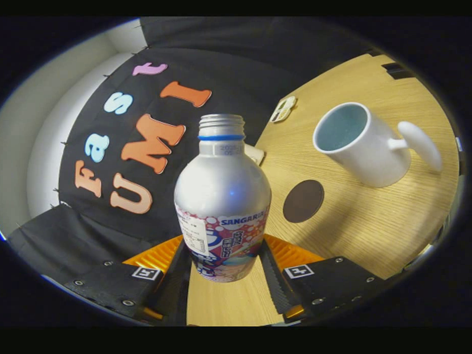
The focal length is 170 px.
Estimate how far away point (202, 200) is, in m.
0.087
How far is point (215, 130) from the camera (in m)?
0.088
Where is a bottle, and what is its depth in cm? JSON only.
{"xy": [224, 193], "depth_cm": 8.5}
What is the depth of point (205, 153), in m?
0.096
